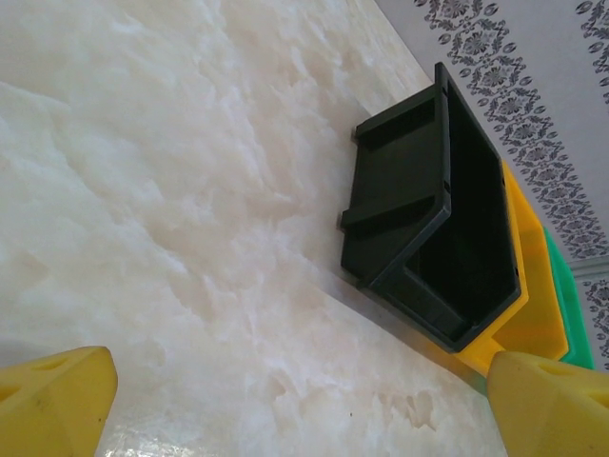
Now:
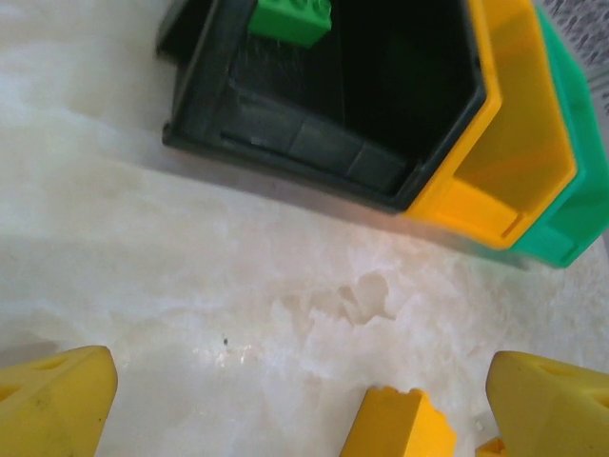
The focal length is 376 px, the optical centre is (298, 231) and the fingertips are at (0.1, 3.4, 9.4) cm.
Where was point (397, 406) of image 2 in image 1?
out of view
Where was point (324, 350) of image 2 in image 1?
[396, 439]
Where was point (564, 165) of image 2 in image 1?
[561, 342]
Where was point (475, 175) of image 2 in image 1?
[503, 339]
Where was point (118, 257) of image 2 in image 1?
[312, 345]
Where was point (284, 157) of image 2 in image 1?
[406, 305]
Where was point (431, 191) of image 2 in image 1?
[477, 343]
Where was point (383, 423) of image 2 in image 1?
out of view
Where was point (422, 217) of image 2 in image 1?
[467, 358]
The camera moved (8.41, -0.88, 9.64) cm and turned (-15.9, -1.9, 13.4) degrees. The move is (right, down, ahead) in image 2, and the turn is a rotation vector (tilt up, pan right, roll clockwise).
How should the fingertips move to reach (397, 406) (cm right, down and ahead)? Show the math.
Match in image 1: out of view, so can't triangulate
Depth by eye ≈ 16.7 cm
Right of the camera = (x − centre x) × depth / focal length = (397 − 298) × 16.7 / 376 = 4.4 cm
Down from the camera = (y − centre y) × depth / focal length = (406 − 231) × 16.7 / 376 = 7.8 cm
From the fingertips = (right, down, depth) − fingertips = (4.4, 7.8, 16.7) − (0.1, 3.4, 9.4) = (4.3, 4.4, 7.3) cm
If I closed now, would that point be between the fingertips? no
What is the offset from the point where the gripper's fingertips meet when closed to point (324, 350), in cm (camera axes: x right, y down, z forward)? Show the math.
Match in image 1: (396, 439)
Lens distortion: small
Without the rotation = (396, 439) rotated by (15.9, 1.9, -13.4) degrees = (430, 294)
Shift in x = 430 − 324 = 106 px
Pixels from centre = 430 − 298 = 132 px
Depth = (focal length × move right − pixels from centre × move ahead) / shift = (376 × 8.41 − 132 × 9.64) / 106 = (3162.16 − 1272.48) / 106 = 1889.68 / 106 = 17.8 cm
Right of the camera = (x − centre x) × depth / focal length = (324 − 298) × 17.8 / 376 = 1.2 cm
Down from the camera = (y − centre y) × depth / focal length = (350 − 231) × 17.8 / 376 = 5.6 cm
From the fingertips = (right, down, depth) − fingertips = (1.2, 5.6, 17.8) − (0.1, 3.4, 9.4) = (1.1, 2.2, 8.4) cm
If I closed now, would that point be between the fingertips? no
